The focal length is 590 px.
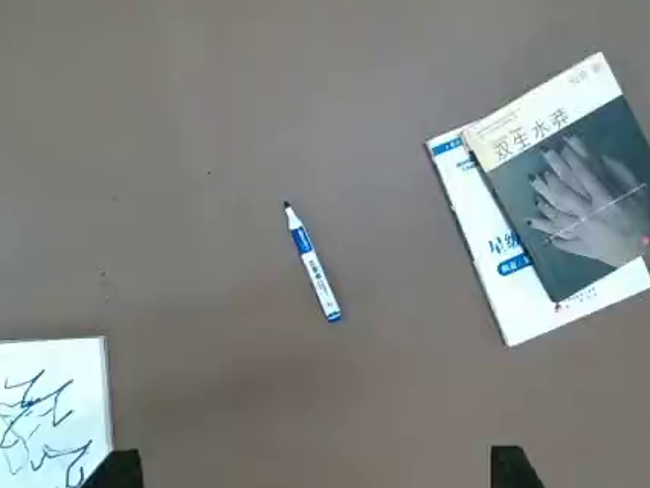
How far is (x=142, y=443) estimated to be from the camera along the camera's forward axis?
2.127 feet

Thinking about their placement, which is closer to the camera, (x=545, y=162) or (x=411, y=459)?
(x=545, y=162)

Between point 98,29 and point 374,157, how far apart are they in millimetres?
316

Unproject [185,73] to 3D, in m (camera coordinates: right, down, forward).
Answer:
(-0.145, -0.178, 0.624)

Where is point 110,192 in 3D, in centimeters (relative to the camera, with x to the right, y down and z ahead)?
(-22.5, -5.4, 63.2)

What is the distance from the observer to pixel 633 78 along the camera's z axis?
61.8 centimetres

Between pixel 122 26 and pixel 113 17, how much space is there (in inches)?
0.52

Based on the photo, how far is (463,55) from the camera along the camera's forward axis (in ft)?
2.031

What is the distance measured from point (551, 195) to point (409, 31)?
22.9 cm

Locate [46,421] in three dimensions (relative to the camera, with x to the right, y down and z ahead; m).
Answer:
(-0.295, 0.189, 0.639)

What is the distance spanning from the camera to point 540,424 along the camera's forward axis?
64.1cm

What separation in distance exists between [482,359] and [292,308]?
0.215 meters

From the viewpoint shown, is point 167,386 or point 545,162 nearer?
point 545,162

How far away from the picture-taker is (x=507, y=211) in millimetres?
610

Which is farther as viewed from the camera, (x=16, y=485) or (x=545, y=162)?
(x=16, y=485)

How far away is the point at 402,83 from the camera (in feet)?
2.040

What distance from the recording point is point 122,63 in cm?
62.4

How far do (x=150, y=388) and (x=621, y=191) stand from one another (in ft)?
1.779

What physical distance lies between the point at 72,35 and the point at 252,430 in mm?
459

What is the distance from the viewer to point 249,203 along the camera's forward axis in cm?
63.1

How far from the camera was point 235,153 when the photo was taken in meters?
0.628
